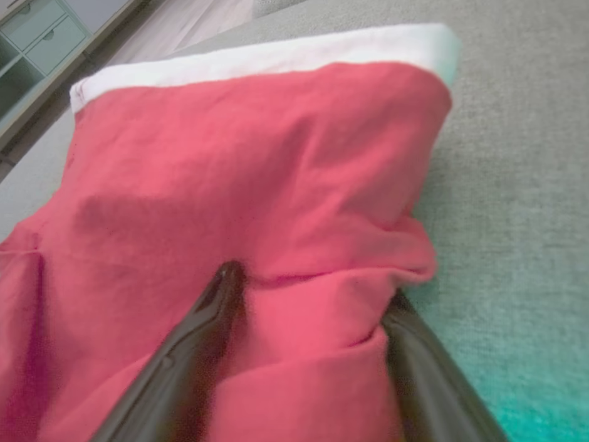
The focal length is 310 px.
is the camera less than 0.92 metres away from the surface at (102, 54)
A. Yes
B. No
B

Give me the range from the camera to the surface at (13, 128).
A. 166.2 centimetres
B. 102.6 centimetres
A

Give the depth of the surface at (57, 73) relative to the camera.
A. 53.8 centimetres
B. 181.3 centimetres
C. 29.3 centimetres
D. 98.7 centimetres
B

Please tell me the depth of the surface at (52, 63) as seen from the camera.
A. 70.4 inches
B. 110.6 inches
A

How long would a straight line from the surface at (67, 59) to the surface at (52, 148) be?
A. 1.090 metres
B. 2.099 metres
B

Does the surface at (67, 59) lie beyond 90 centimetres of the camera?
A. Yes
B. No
A

